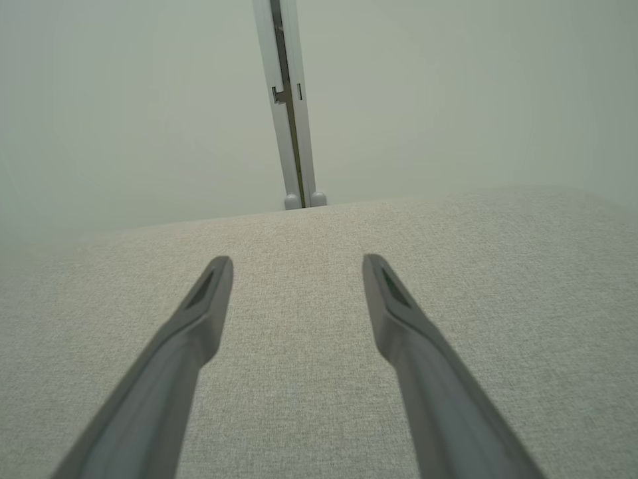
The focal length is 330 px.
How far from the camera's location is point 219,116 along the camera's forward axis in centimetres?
75.9

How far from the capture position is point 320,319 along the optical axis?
285 millimetres

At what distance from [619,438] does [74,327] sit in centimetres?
42.8

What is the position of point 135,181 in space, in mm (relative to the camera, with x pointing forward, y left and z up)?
(832, 487, 155)

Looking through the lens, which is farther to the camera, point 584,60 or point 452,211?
point 584,60

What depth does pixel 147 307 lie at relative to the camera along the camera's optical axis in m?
0.32

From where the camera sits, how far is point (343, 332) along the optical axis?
0.27 metres

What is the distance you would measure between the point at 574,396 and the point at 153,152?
0.88 metres

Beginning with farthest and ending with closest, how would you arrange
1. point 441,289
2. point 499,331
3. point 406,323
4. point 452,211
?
point 452,211 > point 441,289 > point 499,331 > point 406,323

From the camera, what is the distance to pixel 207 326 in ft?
0.27

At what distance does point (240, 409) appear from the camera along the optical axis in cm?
22.3

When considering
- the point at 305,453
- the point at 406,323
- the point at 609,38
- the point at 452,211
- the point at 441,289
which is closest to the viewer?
the point at 406,323

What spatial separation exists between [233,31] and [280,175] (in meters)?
0.33

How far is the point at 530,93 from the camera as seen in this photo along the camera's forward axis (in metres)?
0.74

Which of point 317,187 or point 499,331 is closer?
point 499,331

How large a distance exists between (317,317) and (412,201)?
10.46 inches

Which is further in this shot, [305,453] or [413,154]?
[413,154]

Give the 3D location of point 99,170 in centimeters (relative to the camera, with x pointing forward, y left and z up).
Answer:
(81.3, 58.0, 18.2)

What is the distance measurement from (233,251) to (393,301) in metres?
0.33

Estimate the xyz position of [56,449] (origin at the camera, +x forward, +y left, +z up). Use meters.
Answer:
(0.205, 0.182, -0.147)

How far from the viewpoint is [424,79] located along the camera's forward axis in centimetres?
72.7

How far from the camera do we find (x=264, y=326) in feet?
0.93

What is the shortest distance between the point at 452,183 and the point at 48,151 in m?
1.04
